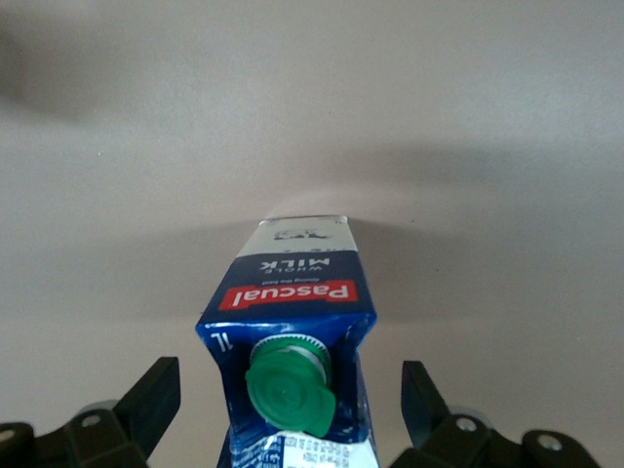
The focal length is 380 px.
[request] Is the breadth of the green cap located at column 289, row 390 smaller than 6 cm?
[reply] Yes
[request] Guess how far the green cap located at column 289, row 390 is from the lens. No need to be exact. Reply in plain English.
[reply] The range from the camera to the green cap located at column 289, row 390 is 13 cm.
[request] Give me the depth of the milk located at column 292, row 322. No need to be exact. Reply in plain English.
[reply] The depth of the milk located at column 292, row 322 is 14 cm.
